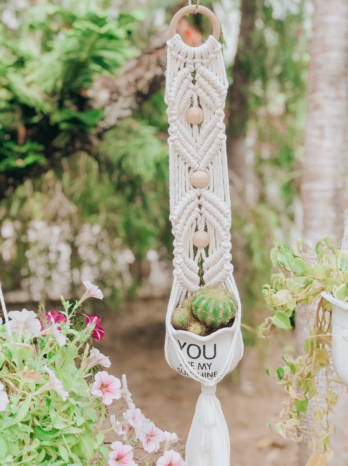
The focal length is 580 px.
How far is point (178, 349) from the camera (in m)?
0.771
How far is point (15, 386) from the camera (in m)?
0.694
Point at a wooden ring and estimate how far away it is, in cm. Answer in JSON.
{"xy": [192, 10], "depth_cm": 78.5}
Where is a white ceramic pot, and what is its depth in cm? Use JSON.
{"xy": [205, 351], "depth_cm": 76.3}
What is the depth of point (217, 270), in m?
0.805
